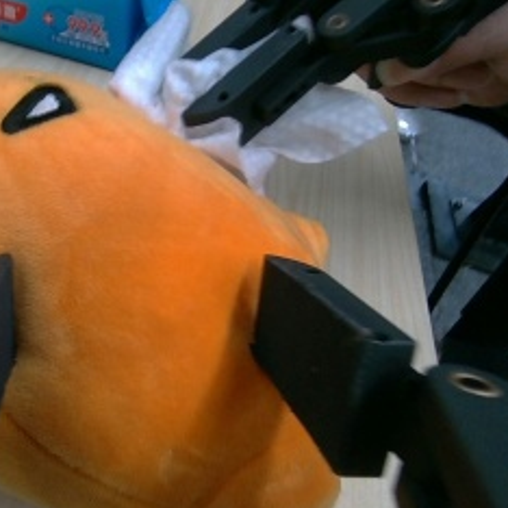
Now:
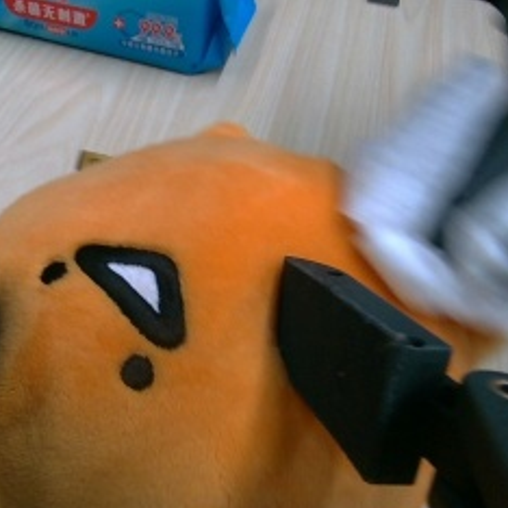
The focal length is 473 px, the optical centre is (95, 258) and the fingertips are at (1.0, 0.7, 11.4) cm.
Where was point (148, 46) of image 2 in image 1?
[76, 42]
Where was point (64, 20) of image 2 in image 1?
out of view
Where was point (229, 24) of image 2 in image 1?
[149, 23]
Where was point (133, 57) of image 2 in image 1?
[62, 53]
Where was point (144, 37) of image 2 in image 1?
[72, 33]
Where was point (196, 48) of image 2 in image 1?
[120, 46]
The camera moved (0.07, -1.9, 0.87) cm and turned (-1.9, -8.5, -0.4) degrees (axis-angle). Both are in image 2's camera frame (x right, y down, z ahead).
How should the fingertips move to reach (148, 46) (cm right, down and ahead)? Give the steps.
In image 1: (76, 42)
Lens distortion: small
Corrected for the turn = (76, 42) rotated by (1.9, 8.5, 0.4) degrees = (148, 22)
Parallax in y = 22 - 46 = -24 px
Pixels from centre = 22 - 258 = -236 px
Depth = (focal length * move down - pixels from centre * move ahead) / parallax = (473 * (-1.9) - (-236) * 0.87) / (-24) = (-898.7 - (-205.32)) / (-24) = -693.38 / (-24) = 28.9 cm
Right of the camera = (x - centre x) * depth / focal length = (148 - 95) * 28.9 / 473 = 3.2 cm
Down from the camera = (y - centre y) * depth / focal length = (46 - 258) * 28.9 / 473 = -13.0 cm
Offset = (right, down, depth) - fingertips = (3.2, -13.0, 28.9) - (1.0, 0.7, 11.4) = (2.2, -13.7, 17.5) cm
If I closed now, would that point be between the fingertips? no
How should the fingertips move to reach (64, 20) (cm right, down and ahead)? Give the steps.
In image 1: out of view, so can't triangulate
Depth: about 28.6 cm
Right of the camera = (x - centre x) * depth / focal length = (64 - 95) * 28.6 / 473 = -1.9 cm
Down from the camera = (y - centre y) * depth / focal length = (20 - 258) * 28.6 / 473 = -14.4 cm
Offset = (right, down, depth) - fingertips = (-1.9, -14.4, 28.6) - (1.0, 0.7, 11.4) = (-2.9, -15.1, 17.2) cm
If I closed now, would that point be between the fingertips? no
